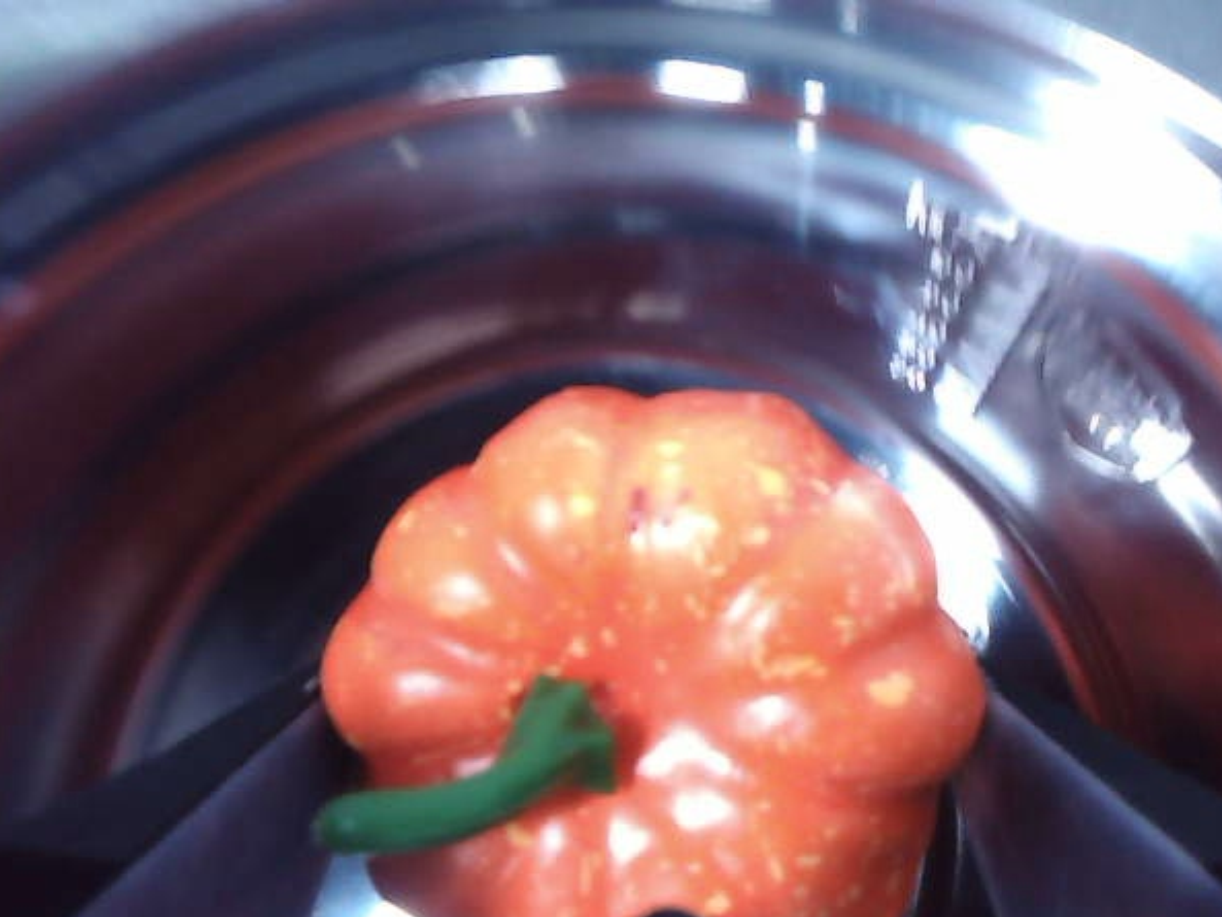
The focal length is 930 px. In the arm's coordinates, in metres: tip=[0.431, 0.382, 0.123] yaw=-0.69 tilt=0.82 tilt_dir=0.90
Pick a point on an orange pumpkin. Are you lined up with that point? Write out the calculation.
Orange pumpkin: pixel (660, 660)
Where the gripper would land, going straight down: (654, 671)
Gap right in the image ≈ 0.001 m
Gap up in the image ≈ -0.006 m
Image right, in the arm's axes = (cos(yaw), sin(yaw)) = (cos(-0.69), sin(-0.69)) = (0.771, -0.637)
Image up, in the arm's axes = (-sin(yaw), cos(yaw)) = (0.637, 0.771)
Move = gap right · image right + gap up · image up = 0.001 · (0.771, -0.637) + (-0.006) · (0.637, 0.771) = (-0.003, -0.005) m
Target = tip + move = (0.431, 0.382) + (-0.003, -0.005) = (0.428, 0.377) m
Length of the move = √((-0.003)² + (-0.005)²) = 0.006 m
Lined up (within 0.02 m)? 0.006 < 0.02, so yes
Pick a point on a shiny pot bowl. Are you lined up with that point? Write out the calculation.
Shiny pot bowl: pixel (600, 186)
Where the gripper would land, going straight down: (654, 671)
Gap right in the image ≈ -0.011 m
Gap up in the image ≈ 0.081 m
Image right, in the arm's axes = (cos(yaw), sin(yaw)) = (cos(-0.69), sin(-0.69)) = (0.771, -0.637)
Image up, in the arm's axes = (-sin(yaw), cos(yaw)) = (0.637, 0.771)
Move = gap right · image right + gap up · image up = -0.011 · (0.771, -0.637) + 0.081 · (0.637, 0.771) = (0.043, 0.069) m
Target = tip + move = (0.431, 0.382) + (0.043, 0.069) = (0.474, 0.451) m
Length of the move = √(0.043² + 0.069²) = 0.081 m
Lined up (within 0.02 m)? 0.081 ≥ 0.02, so no
